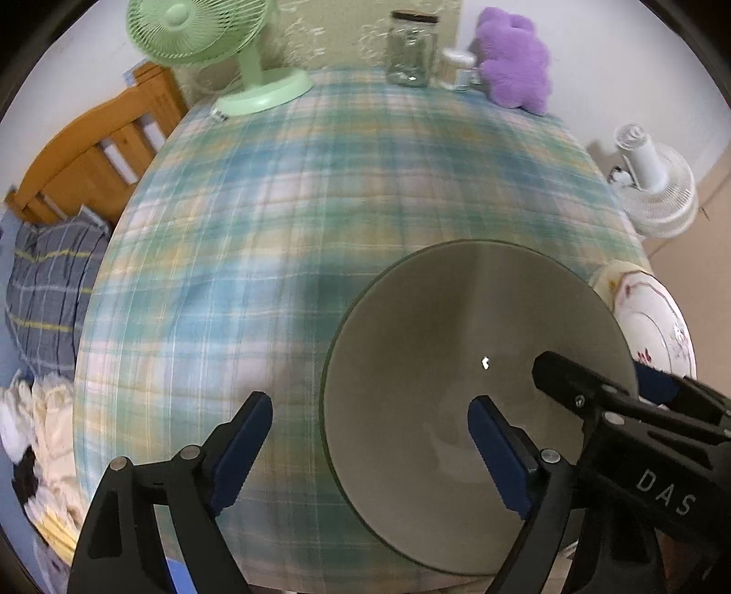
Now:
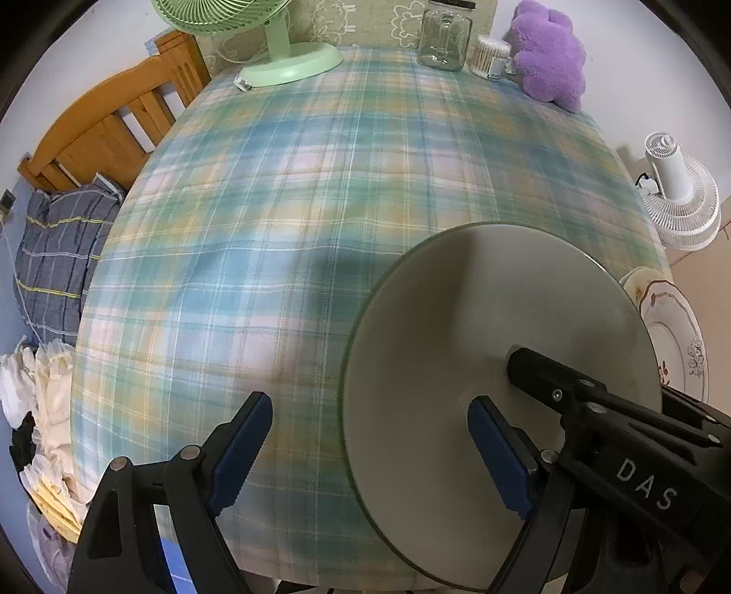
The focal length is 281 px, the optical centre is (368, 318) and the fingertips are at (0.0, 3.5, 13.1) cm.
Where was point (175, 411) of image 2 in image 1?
[176, 437]
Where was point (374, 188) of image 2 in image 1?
[350, 212]
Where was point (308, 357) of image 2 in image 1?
[297, 378]
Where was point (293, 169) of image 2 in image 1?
[271, 198]
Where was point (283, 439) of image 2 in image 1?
[280, 457]
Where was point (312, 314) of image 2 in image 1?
[298, 337]
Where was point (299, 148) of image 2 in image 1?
[277, 177]
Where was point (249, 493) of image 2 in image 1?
[252, 508]
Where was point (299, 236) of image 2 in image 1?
[281, 264]
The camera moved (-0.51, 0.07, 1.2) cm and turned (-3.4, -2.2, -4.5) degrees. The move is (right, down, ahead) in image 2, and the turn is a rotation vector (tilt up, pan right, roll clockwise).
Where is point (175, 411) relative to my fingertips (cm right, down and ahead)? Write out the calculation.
Match in image 1: (176, 437)
Lens distortion: too large to triangulate
Depth by eye: about 16.2 cm
Right of the camera: about -14.1 cm
Down from the camera: about 6.8 cm
From the fingertips = (right, down, depth) - fingertips = (-14.1, 6.8, 16.2) - (0.0, 3.5, 13.1) = (-14.1, 3.3, 3.1) cm
Between the fingers? no
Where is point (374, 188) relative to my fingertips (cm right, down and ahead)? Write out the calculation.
Match in image 1: (350, 212)
Lens distortion: small
With the camera's turn undone = (350, 212) rotated by (3.4, 2.2, 4.5) degrees = (370, 192)
Shift in x = 370 - 374 = -4 px, too small to triangulate
Depth by eye: about 21.5 cm
Right of the camera: about 0.5 cm
Down from the camera: about -10.7 cm
From the fingertips = (right, down, depth) - fingertips = (0.5, -10.7, 21.5) - (0.0, 3.5, 13.1) = (0.5, -14.2, 8.4) cm
Between the fingers? no
